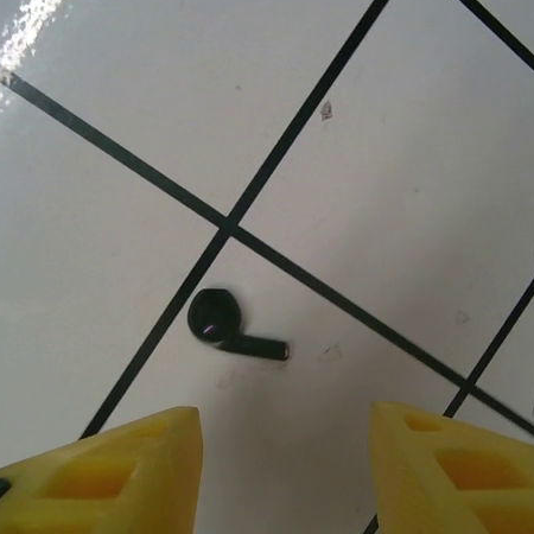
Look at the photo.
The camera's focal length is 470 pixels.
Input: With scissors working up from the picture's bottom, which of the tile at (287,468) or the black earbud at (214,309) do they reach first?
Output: the tile
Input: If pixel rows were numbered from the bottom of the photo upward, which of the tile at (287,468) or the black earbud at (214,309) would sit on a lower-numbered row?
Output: the tile
